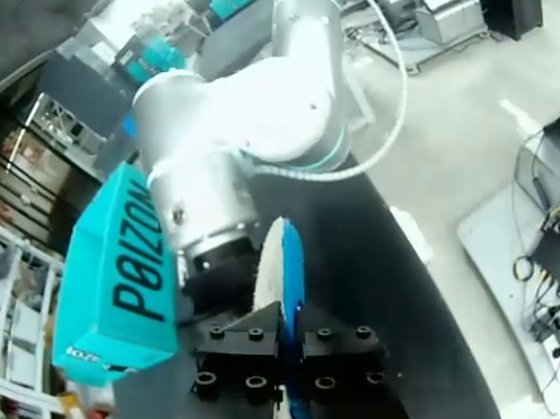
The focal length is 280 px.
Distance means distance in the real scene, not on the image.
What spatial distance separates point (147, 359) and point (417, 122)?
1.467 m

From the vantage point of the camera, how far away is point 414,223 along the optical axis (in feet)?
3.394

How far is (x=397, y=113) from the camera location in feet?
4.491

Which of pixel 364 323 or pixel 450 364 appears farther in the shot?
pixel 364 323

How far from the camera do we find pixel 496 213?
77.7 centimetres

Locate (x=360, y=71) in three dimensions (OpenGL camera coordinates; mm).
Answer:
(566, 978, -1736)

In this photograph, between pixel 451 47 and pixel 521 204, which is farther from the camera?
pixel 451 47

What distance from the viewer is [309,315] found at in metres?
0.100

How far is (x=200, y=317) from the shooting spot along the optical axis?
0.415 meters

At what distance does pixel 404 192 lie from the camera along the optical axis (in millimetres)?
1134

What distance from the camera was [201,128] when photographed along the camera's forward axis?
0.809ft

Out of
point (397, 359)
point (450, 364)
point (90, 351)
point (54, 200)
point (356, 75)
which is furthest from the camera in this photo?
point (54, 200)

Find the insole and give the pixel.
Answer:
[284, 264]

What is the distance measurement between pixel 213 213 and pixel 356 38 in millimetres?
2382

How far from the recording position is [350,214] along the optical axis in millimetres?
356

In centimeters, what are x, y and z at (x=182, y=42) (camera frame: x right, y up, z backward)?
(-185.8, 310.3, -428.2)

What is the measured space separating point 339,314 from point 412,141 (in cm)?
119.2

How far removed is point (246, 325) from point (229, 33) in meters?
1.772
